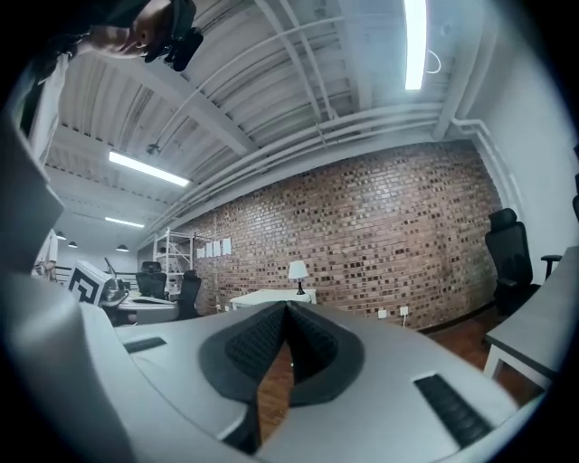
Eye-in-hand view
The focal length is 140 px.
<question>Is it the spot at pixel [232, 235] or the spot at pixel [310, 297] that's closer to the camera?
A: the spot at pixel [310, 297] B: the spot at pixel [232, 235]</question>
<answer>A</answer>
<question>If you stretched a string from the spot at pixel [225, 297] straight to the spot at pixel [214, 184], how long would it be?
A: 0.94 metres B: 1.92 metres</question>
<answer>B</answer>
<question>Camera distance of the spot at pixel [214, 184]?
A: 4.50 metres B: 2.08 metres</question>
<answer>B</answer>
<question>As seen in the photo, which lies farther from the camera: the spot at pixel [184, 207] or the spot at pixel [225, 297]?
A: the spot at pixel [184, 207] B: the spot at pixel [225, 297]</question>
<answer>A</answer>
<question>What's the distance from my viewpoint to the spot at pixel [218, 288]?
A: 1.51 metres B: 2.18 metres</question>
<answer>B</answer>
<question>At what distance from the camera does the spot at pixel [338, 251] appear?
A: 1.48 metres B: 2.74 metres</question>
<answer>A</answer>
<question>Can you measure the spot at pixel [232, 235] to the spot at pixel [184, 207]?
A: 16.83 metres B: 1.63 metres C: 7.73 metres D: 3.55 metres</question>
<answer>B</answer>
